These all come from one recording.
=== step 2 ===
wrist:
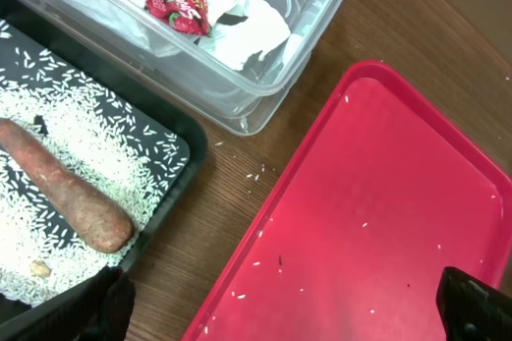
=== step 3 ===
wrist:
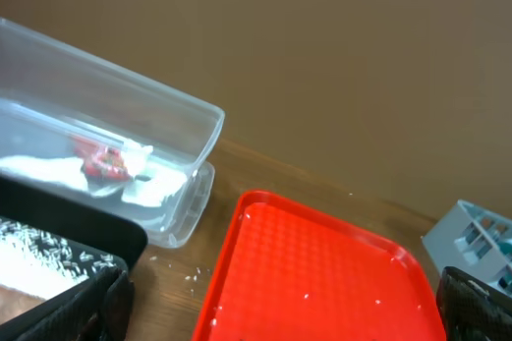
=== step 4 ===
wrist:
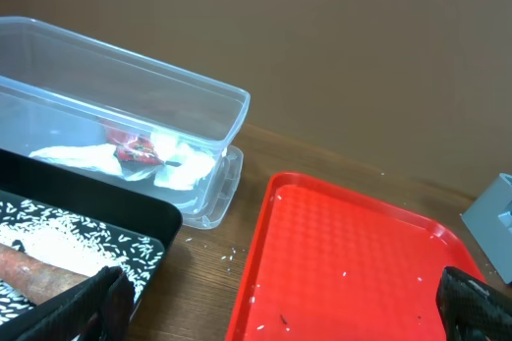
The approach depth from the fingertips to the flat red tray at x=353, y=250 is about 239 millimetres.
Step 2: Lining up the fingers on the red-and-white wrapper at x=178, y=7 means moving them 87 millimetres to the left and 78 millimetres up.
